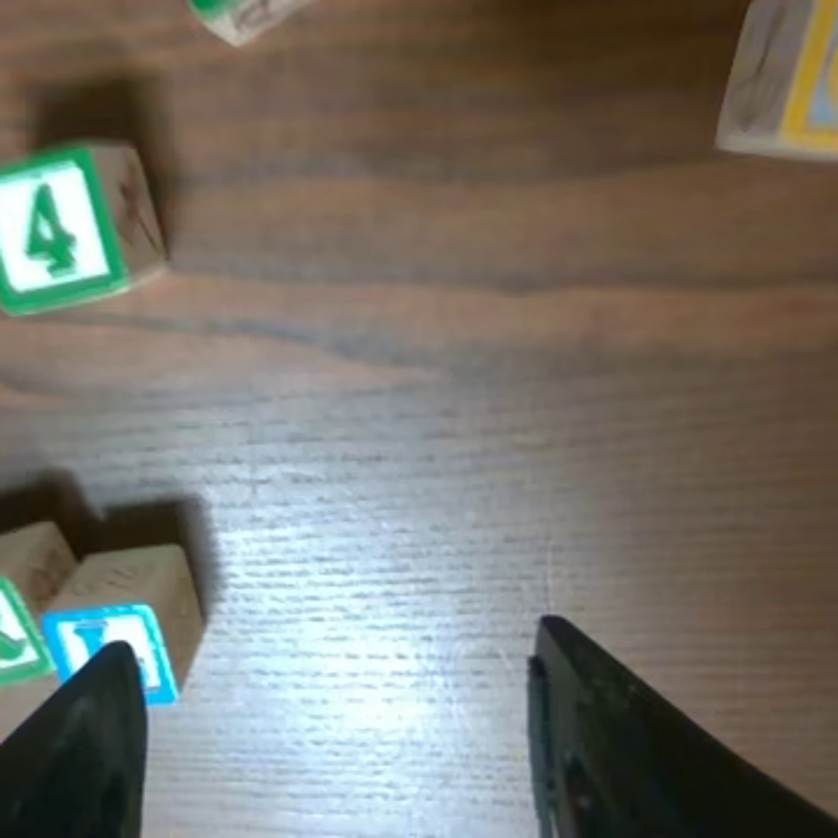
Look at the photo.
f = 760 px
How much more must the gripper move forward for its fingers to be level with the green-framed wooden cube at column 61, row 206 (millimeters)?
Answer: 87 mm
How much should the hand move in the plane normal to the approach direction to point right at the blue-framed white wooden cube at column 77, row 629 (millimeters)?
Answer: left: 60 mm, then down: 56 mm
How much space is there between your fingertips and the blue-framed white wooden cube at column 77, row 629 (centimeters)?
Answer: 11.2 cm
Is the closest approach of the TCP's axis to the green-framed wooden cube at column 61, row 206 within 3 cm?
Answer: no
